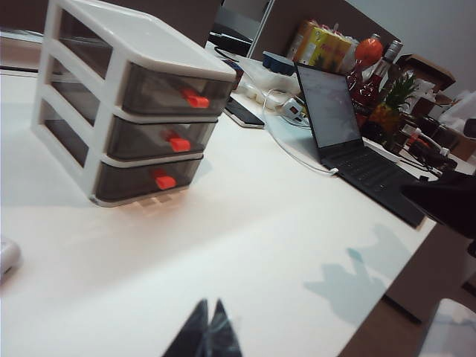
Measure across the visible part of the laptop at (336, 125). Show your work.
Real span ≈ 38.1 cm
Opposite edges: (296, 68), (403, 220)
Span in the image = √((403 - 296)² + (220 - 68)²) = 186 px
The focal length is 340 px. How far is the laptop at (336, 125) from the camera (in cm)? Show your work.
Depth = focal length × real span / span in the image = 340 × 38.1 / 186 = 69.6 cm
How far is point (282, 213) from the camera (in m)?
0.472
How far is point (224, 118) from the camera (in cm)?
71.0
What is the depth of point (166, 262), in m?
0.311
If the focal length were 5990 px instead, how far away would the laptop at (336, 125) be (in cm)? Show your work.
Depth = focal length × real span / span in the image = 5990 × 38.1 / 186 = 1227.0 cm
